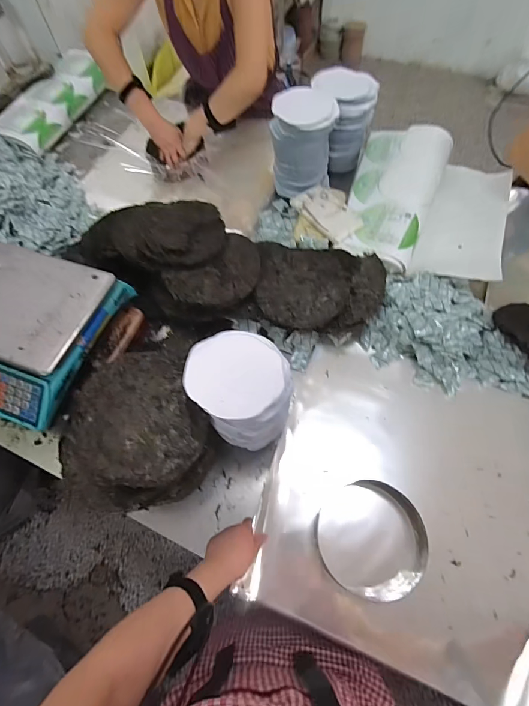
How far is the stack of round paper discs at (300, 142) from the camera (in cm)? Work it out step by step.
Opposite edges: (302, 86), (291, 199)
Actual size ≈ 29.6 cm
Apparent size = √((302 − 291)² + (199 − 86)²) = 114 px
Focal length ≈ 350 px
Distance from the camera = focal length × actual size / apparent size = 350 × 29.6 / 114 = 90.9 cm
